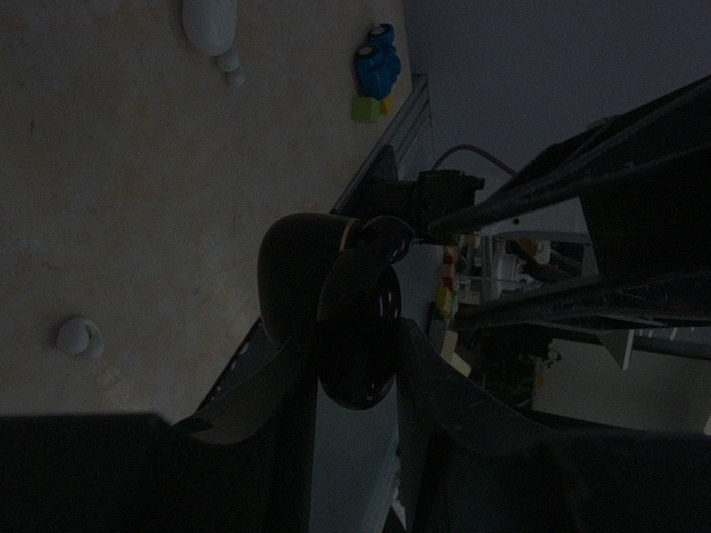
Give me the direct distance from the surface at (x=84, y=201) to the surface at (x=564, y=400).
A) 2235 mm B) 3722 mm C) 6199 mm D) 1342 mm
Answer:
C) 6199 mm
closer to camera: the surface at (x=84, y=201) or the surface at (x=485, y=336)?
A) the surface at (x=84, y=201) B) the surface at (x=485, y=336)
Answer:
A) the surface at (x=84, y=201)
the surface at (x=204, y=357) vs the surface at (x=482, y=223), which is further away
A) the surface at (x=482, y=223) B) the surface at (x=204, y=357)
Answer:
B) the surface at (x=204, y=357)
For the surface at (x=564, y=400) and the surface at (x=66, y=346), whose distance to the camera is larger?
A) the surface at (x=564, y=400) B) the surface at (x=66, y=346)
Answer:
A) the surface at (x=564, y=400)
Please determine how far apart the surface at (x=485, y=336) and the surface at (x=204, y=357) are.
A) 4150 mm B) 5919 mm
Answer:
B) 5919 mm
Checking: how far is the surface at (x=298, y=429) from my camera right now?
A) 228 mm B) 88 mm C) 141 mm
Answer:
B) 88 mm
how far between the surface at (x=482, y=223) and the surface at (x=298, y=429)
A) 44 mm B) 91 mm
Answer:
B) 91 mm
